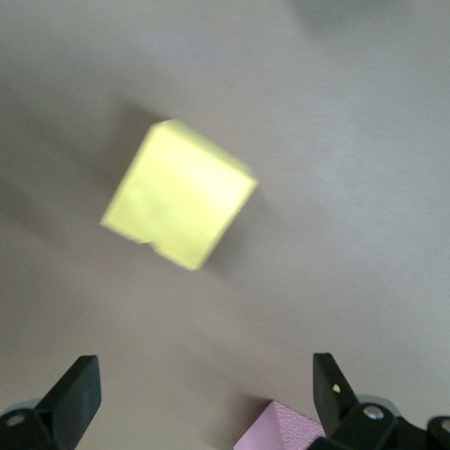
If the lens is focused on the yellow block at (182, 191), should I tell the photographer to turn the focus farther or nearer to sharpen the purple block at (281, 428)?
Farther
Is the claim 'the yellow block at (182, 191) is nearer the camera than the purple block at (281, 428)' true?
Yes
On the horizontal interval spanning the centers of the purple block at (281, 428) and the yellow block at (182, 191), which end, right or left, is the yellow block at (182, 191) at?
Left
Sweeping a vertical line from the image's left edge toward its right, would it reach the purple block at (281, 428) before the yellow block at (182, 191)?
No
